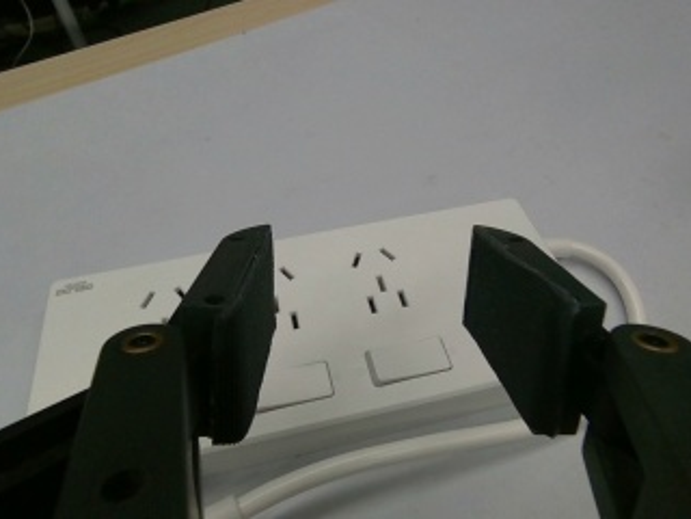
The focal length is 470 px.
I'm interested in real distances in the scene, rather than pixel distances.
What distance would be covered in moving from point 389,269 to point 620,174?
0.530 ft

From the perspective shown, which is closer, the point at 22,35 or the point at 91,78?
the point at 91,78

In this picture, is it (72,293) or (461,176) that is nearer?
(72,293)

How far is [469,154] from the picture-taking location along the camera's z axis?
0.903 ft

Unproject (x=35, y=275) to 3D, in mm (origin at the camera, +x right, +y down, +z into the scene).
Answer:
(-154, 8, 230)

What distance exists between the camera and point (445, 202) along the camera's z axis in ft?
0.827

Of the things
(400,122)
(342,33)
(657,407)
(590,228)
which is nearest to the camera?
(657,407)

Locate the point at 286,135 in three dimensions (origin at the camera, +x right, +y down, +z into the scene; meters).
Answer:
(-0.037, -0.077, 0.291)

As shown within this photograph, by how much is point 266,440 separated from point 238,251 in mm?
88

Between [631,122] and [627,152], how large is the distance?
0.033 metres

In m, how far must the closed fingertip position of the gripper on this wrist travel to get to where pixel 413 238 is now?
0.098

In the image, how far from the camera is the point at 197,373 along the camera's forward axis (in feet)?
0.254

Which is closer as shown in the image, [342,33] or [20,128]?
[20,128]

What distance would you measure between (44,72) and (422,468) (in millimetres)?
381

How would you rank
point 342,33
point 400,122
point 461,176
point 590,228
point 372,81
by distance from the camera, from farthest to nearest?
point 342,33 → point 372,81 → point 400,122 → point 461,176 → point 590,228

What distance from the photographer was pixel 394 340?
0.582ft

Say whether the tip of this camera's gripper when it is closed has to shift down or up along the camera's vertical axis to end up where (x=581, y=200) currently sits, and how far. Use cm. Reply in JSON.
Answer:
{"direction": "up", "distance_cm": 3.4}

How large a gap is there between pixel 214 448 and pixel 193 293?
3.76 inches

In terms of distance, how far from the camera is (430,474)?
0.561 ft

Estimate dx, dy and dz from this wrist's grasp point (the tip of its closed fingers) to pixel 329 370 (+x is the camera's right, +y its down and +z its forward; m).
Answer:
(-0.015, 0.038, 0.058)

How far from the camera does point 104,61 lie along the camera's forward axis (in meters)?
0.355

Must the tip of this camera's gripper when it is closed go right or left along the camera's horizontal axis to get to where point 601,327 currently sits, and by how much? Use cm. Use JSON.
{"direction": "right", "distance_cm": 3.4}

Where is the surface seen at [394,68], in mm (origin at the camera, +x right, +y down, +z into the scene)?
(34, -135, 332)

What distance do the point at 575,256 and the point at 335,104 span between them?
175 millimetres

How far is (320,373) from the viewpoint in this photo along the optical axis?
6.67 inches

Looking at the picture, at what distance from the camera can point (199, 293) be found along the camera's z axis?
0.265ft

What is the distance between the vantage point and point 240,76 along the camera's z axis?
33.2 cm
